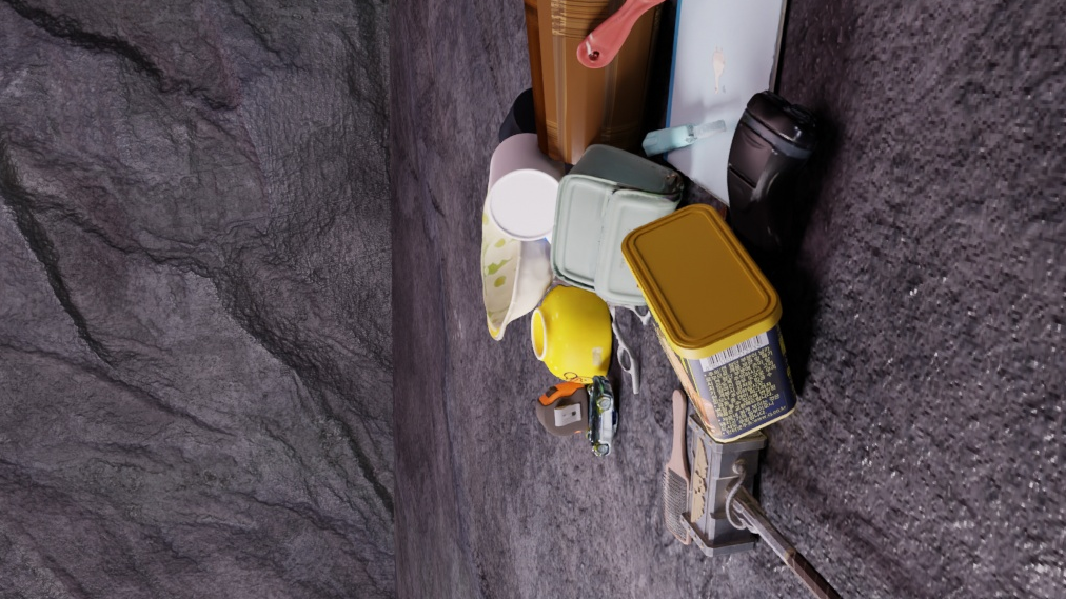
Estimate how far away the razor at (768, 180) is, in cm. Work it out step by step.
Edge pixels: (797, 104), (761, 266)
Physical size parallel to the image plane ≈ 11.3 cm
Apparent size = sqrt((797 - 761)^2 + (266 - 104)^2) = 166 px
Focal length ≈ 970 px
Depth = focal length * physical size / apparent size = 970 * 11.3 / 166 = 66.0 cm
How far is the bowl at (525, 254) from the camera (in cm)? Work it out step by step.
Edge pixels: (510, 172), (500, 339)
Physical size parallel to the image plane ≈ 19.2 cm
Apparent size = sqrt((510 - 500)^2 + (339 - 172)^2) = 167 px
Depth = focal length * physical size / apparent size = 970 * 19.2 / 167 = 111.5 cm
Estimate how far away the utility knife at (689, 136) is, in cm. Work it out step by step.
Edge pixels: (641, 146), (726, 128)
Physical size parallel to the image plane ≈ 7.2 cm
Apparent size = sqrt((726 - 641)^2 + (146 - 128)^2) = 87 px
Depth = focal length * physical size / apparent size = 970 * 7.2 / 87 = 80.3 cm
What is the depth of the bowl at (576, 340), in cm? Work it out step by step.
Edge pixels: (571, 286), (571, 381)
Physical size parallel to the image plane ≈ 10.5 cm
Apparent size = 381 - 286 = 95 px
Depth = focal length * physical size / apparent size = 970 * 10.5 / 95 = 107.2 cm
